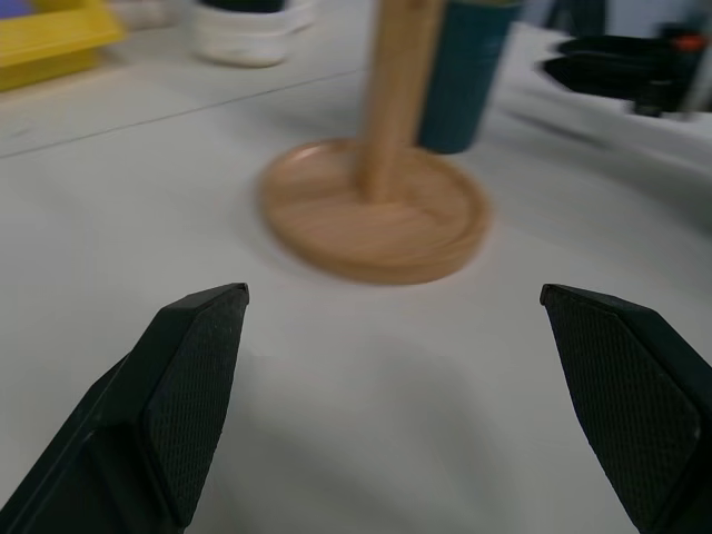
How far off is point (577,408) from whoever took this picture in inches? Tell me briefly.
I'd estimate 3.4 inches.
Tell me the distance from the viewpoint to point (345,195). Give it in inches. Tell me briefly.
That's 10.3 inches.
Does the camera see point (589,419) from a shorter distance than point (286,219)? (yes/no)
Yes
What is the depth value of point (654,318) in inches? Tell me briefly.
About 3.0 inches.
How far from the camera would you say point (594,414) is in inches? Tell me briefly.
It's 3.2 inches away.
dist point (345,195) to point (286,219) in inches? Tell me briefly.
Somewhere around 1.7 inches.
How far back from the lens is point (561,334) in inches? Tell me briefly.
It's about 3.7 inches away.
